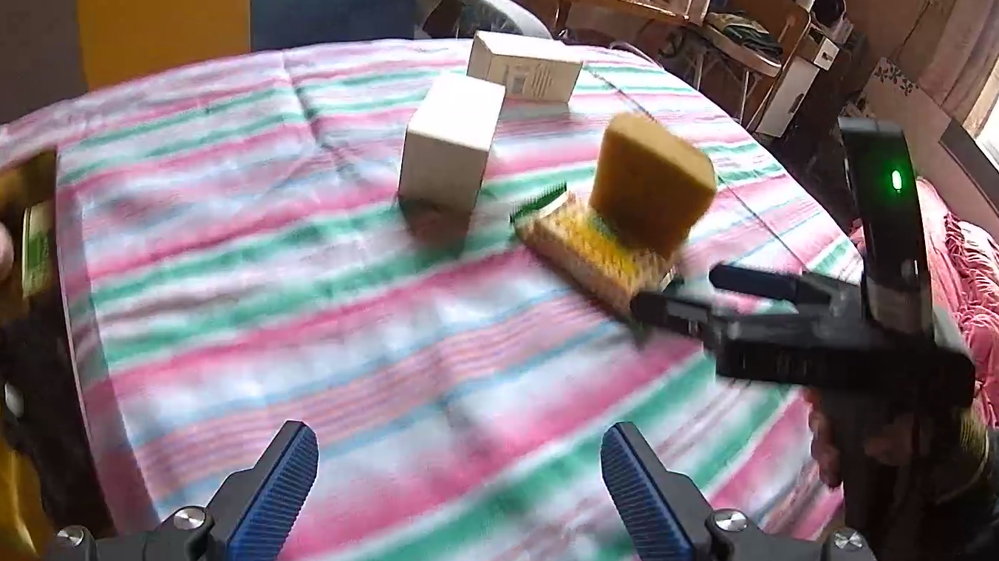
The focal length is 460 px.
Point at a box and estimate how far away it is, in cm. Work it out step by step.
Position in the image: (453, 125)
Opposite edges: (406, 130), (489, 152)
Size in pixels = sqrt((489 - 406)**2 + (152 - 130)**2) = 86 px
Actual size ~ 5.0 cm
Depth = focal length * actual size / size in pixels = 460 * 5.0 / 86 = 26.7 cm
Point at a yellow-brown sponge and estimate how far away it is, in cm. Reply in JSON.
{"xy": [654, 181], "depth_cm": 26.2}
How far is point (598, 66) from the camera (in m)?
0.52
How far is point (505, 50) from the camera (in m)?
0.37
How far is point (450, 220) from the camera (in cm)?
28.2
